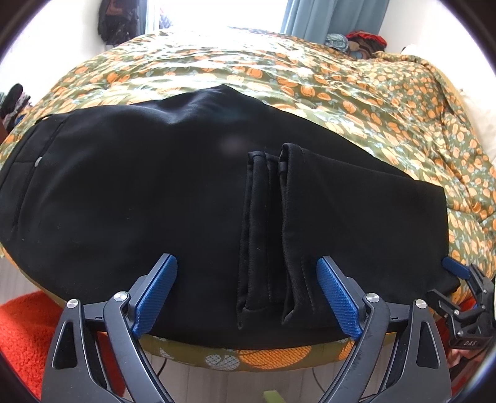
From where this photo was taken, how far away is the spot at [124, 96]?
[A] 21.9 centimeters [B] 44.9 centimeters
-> A
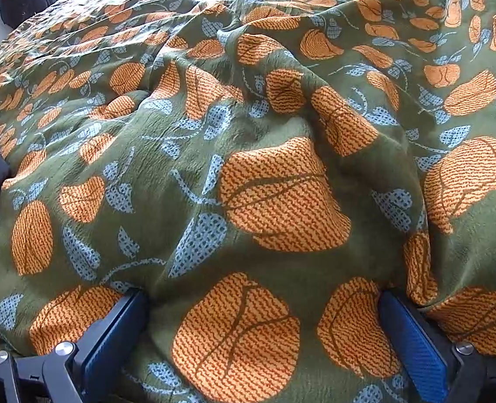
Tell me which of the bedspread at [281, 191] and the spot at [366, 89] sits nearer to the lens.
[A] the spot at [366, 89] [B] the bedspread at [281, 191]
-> B
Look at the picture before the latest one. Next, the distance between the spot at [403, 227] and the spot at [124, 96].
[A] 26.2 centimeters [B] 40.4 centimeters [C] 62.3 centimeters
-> B
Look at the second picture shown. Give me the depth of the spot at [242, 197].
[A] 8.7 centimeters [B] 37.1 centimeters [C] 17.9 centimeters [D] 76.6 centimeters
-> A
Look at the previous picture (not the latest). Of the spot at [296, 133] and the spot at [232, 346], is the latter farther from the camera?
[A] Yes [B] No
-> B
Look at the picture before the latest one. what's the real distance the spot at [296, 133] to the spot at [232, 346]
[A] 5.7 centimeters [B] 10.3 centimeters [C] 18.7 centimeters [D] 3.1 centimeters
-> C
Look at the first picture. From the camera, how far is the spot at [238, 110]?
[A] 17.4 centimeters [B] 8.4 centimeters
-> A
